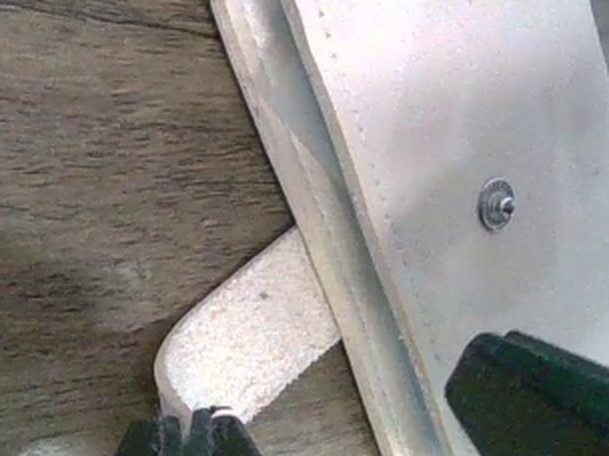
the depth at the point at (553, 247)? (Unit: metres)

Roughly 0.151 metres.

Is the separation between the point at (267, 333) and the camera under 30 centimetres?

Yes.

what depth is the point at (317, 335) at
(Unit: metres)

Roughly 0.132 metres.

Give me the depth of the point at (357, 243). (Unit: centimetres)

Roughly 12.7 centimetres.

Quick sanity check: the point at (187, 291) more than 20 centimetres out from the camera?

No.

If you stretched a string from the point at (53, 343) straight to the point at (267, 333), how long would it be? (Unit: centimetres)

Roughly 3.6 centimetres.

